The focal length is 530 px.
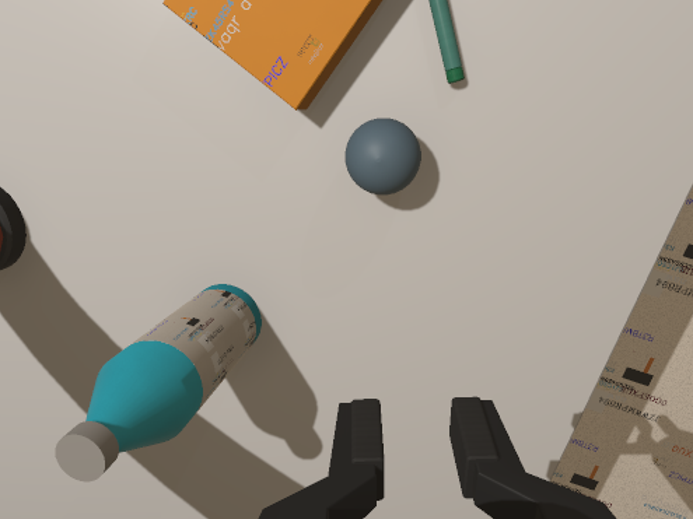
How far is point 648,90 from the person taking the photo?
38.0 cm

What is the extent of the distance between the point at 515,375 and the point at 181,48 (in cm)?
38.9

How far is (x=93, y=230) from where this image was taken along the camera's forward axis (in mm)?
491

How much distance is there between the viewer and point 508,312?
0.442m

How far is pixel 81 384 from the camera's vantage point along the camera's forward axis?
0.541 m

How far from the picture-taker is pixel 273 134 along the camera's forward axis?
1.435ft

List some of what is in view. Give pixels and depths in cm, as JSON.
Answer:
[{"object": "marker", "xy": [443, 21], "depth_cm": 38.0}, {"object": "ball", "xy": [382, 155], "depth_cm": 37.0}, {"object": "bottle", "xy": [161, 379], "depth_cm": 33.9}]

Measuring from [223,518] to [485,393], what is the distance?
304 mm

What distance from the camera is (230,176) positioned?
454 millimetres

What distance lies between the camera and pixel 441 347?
461 mm

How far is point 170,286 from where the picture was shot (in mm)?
493

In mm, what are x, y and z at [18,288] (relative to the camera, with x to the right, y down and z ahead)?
(-317, 28, 523)

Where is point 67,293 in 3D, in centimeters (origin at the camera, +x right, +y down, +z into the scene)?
(-26.6, 3.2, 51.4)
